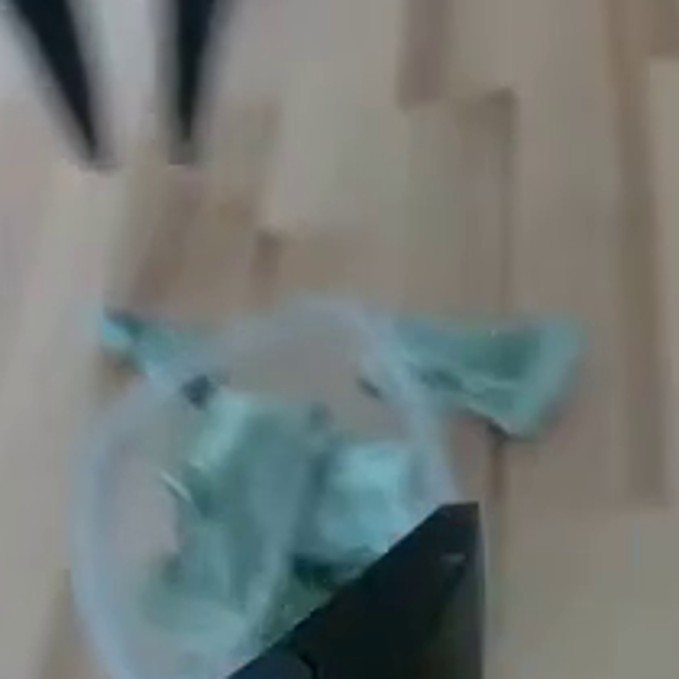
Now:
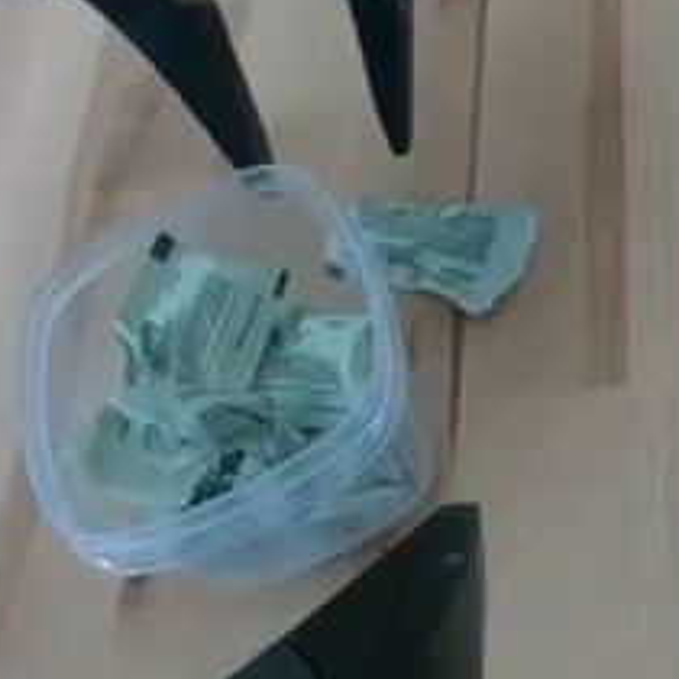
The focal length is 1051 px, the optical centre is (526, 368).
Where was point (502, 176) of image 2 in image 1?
[536, 289]
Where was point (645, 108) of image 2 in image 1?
[676, 219]
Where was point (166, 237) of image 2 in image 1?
[204, 381]
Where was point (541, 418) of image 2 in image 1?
[586, 540]
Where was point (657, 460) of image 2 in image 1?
out of view
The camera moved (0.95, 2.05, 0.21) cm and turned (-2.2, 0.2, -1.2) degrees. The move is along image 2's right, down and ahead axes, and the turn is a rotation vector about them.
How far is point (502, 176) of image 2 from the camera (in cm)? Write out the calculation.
In image 1: (536, 289)
Lens distortion: small
With the camera's turn undone = (536, 289) rotated by (2.2, -0.2, 1.2) degrees = (534, 248)
Shift in y = 248 - 176 = 72 px
Pixels from centre = 248 - 368 = -120 px
Depth = (focal length * move down - pixels from centre * move ahead) / shift = (1051 * 2.05 - (-120) * 0.21) / 72 = (2154.55 - (-25.2)) / 72 = 2179.75 / 72 = 30.3 cm
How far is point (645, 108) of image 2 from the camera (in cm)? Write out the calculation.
In image 1: (676, 219)
Lens distortion: small
With the camera's turn undone = (676, 219) rotated by (2.2, -0.2, 1.2) degrees = (677, 181)
Shift in y = 181 - 108 = 73 px
Pixels from centre = 181 - 368 = -187 px
Depth = (focal length * move down - pixels from centre * move ahead) / shift = (1051 * 2.05 - (-187) * 0.21) / 73 = (2154.55 - (-39.27)) / 73 = 2193.82 / 73 = 30.1 cm
